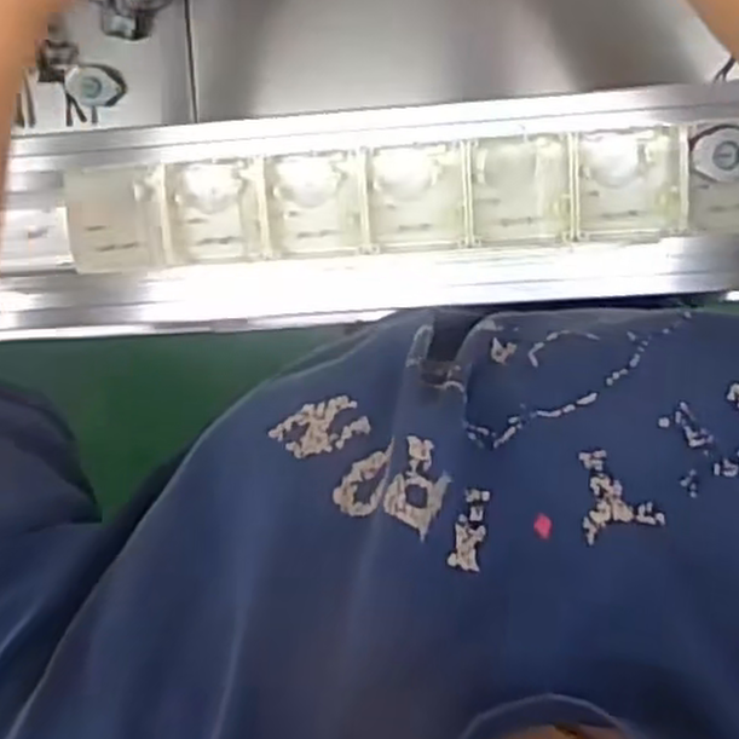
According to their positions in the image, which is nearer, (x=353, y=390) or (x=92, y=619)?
(x=92, y=619)

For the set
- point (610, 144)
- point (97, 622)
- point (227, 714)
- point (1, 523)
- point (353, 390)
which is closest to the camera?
point (227, 714)

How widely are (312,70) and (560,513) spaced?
1.822ft

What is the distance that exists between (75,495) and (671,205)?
0.298 metres

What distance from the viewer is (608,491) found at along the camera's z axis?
279mm

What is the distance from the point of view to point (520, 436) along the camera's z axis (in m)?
0.309

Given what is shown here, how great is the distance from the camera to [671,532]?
260 millimetres

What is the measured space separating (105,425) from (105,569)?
73 mm

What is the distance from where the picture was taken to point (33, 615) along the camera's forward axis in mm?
274

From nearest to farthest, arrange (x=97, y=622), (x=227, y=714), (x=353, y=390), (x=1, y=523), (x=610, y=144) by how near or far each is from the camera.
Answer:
(x=227, y=714) → (x=97, y=622) → (x=1, y=523) → (x=353, y=390) → (x=610, y=144)

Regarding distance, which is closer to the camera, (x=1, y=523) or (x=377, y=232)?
(x=1, y=523)

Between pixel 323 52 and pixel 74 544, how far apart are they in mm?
539

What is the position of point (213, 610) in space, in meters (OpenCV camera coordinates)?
(-0.045, 0.070, 0.273)

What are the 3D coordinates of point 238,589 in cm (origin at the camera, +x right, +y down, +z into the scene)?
(-3.9, 6.5, 27.7)

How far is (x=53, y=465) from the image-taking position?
32.7 cm

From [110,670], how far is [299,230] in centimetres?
26.2

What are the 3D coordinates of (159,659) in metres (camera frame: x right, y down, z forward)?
(-0.059, 0.081, 0.261)

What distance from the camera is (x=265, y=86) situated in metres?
0.748

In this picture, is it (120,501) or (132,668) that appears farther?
(120,501)

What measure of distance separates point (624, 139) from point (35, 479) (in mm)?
314

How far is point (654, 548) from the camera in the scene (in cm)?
25.9

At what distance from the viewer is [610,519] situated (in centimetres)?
27.2

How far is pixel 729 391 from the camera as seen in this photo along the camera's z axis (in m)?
0.294
